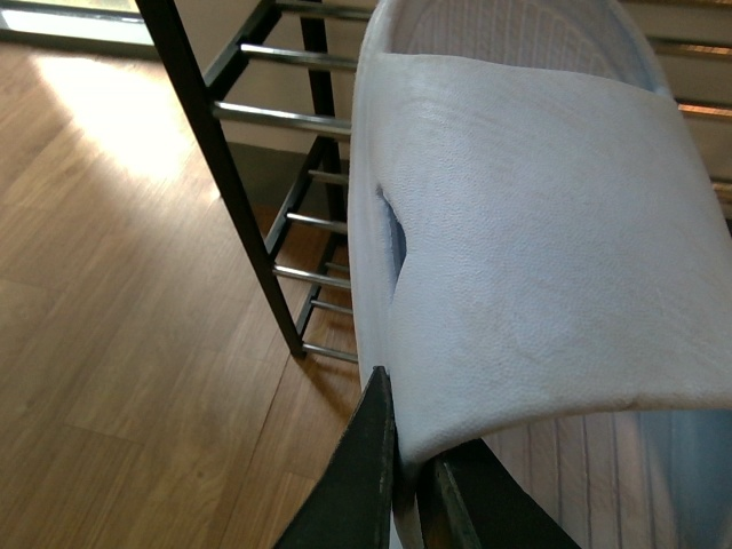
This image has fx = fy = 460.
Say the depth of the slide at pixel column 538, row 253. I need it in cm. Return JSON.
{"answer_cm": 7.4}
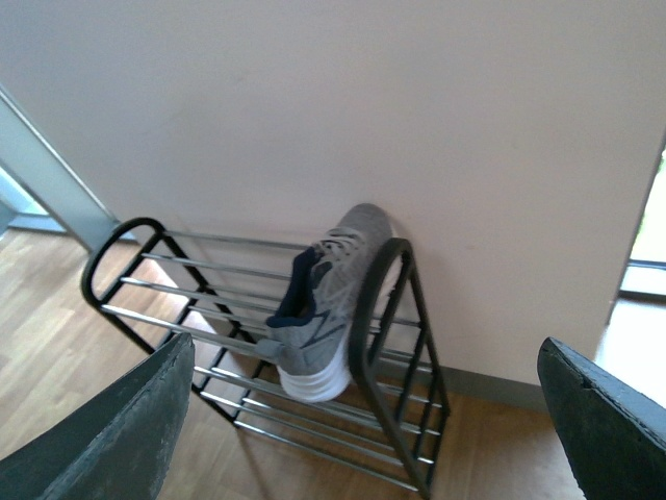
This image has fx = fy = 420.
Say the depth of pixel column 156, row 136. I need it in cm. Return JSON.
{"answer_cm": 59.0}
